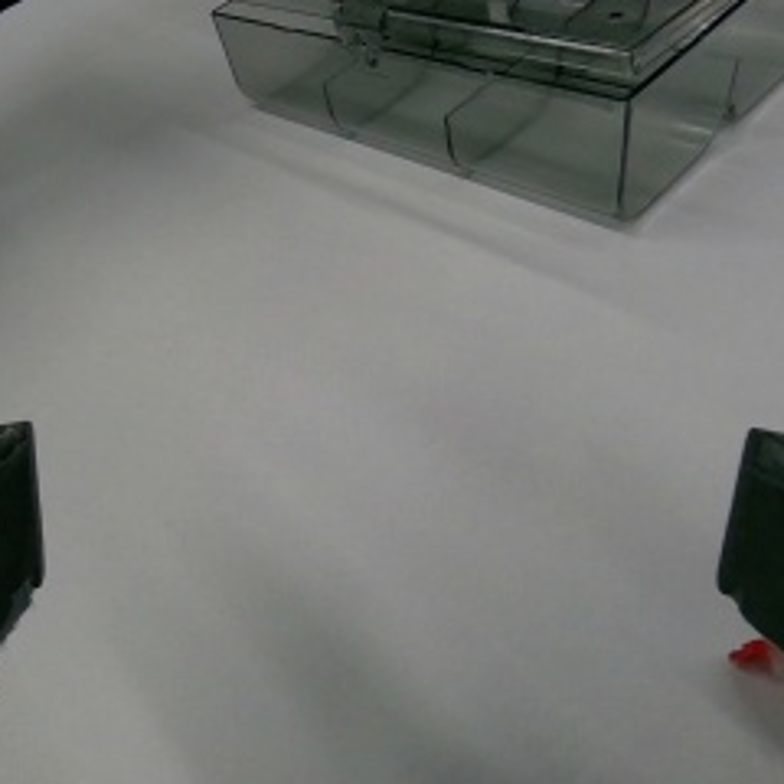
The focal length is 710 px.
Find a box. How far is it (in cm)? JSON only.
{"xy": [563, 99], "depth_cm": 19.0}
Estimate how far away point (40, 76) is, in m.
0.42
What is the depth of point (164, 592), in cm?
17.1
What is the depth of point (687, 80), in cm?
18.8
